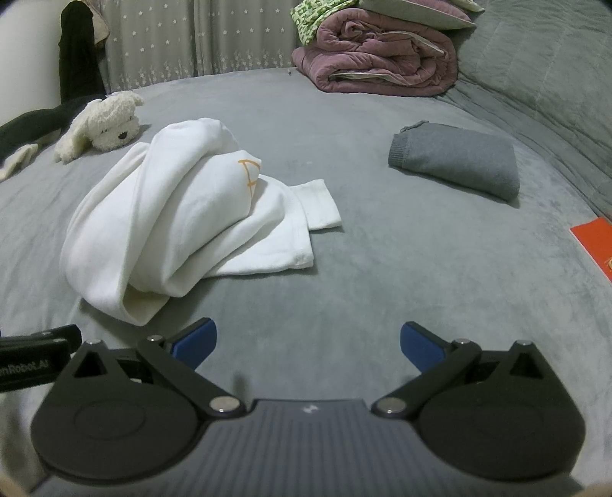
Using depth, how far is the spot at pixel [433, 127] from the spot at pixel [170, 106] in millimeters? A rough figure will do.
698 millimetres
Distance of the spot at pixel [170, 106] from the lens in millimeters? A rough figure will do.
673 millimetres
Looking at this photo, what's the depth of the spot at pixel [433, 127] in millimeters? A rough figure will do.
400 millimetres
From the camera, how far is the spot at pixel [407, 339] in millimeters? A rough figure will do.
121 millimetres
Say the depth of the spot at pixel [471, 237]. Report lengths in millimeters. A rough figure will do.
270 millimetres
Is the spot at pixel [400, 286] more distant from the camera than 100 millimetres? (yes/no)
Yes
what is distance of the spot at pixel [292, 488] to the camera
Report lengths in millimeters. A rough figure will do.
34 millimetres
